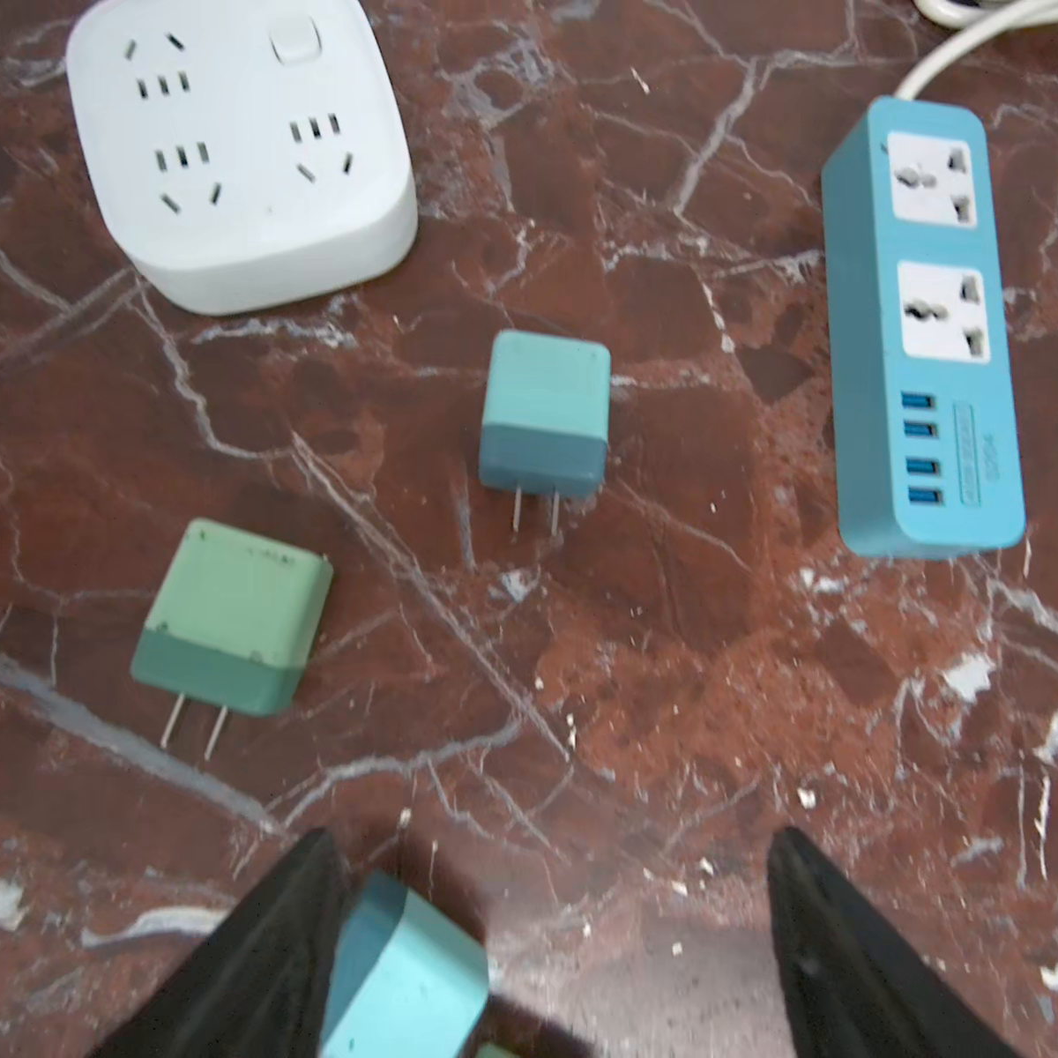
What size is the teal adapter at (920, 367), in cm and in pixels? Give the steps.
True size ~ 16.2 cm
Edge pixels: (900, 99), (935, 557)
Size in pixels = sqrt((935 - 900)**2 + (557 - 99)**2) = 459 px
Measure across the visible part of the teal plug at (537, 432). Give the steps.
True size ~ 4.0 cm
Edge pixels: (482, 427), (606, 439)
Size in pixels = sqrt((606 - 482)**2 + (439 - 427)**2) = 125 px
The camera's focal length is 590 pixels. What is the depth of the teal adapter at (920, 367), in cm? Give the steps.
Distance from the camera = focal length * true size / size in pixels = 590 * 16.2 / 459 = 20.8 cm
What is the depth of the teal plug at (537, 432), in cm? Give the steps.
Distance from the camera = focal length * true size / size in pixels = 590 * 4.0 / 125 = 18.9 cm
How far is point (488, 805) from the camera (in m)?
0.197
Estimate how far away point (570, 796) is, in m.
0.200
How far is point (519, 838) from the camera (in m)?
0.196
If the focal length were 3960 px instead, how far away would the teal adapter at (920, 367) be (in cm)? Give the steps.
Distance from the camera = focal length * true size / size in pixels = 3960 * 16.2 / 459 = 139.8 cm
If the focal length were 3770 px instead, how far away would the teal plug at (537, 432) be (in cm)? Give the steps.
Distance from the camera = focal length * true size / size in pixels = 3770 * 4.0 / 125 = 120.6 cm
